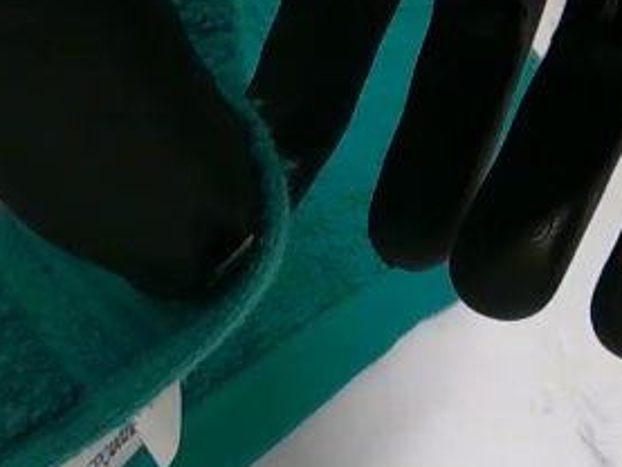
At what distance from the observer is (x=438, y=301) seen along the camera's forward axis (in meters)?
0.277

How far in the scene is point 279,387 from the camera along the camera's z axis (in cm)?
21.5

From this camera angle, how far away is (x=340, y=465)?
217 millimetres

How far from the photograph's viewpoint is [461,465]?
24.8 cm

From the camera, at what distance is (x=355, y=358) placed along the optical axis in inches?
9.40

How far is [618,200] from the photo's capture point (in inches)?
16.88

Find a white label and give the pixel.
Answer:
(106,463)

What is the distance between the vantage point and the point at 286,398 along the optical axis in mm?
215

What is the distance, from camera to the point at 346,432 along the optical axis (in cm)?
22.5
